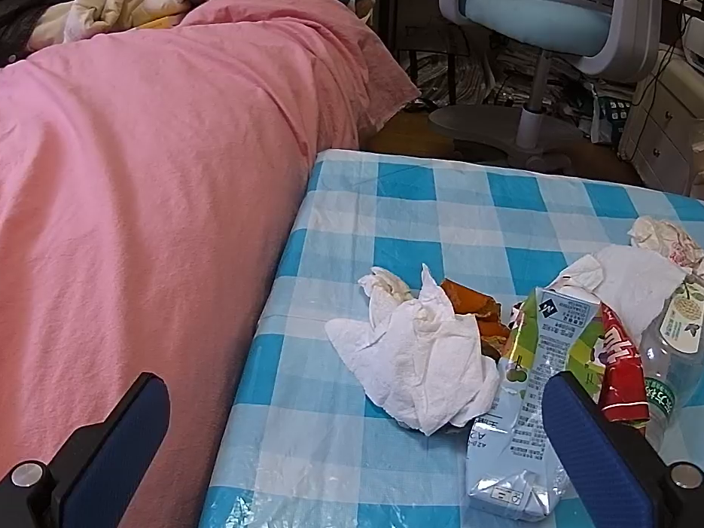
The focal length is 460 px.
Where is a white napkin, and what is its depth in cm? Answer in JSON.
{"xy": [416, 361], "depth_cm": 25.2}
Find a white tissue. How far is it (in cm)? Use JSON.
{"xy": [634, 282], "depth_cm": 28.2}
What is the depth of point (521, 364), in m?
0.23
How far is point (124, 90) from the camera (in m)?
0.47
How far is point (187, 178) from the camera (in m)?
0.35
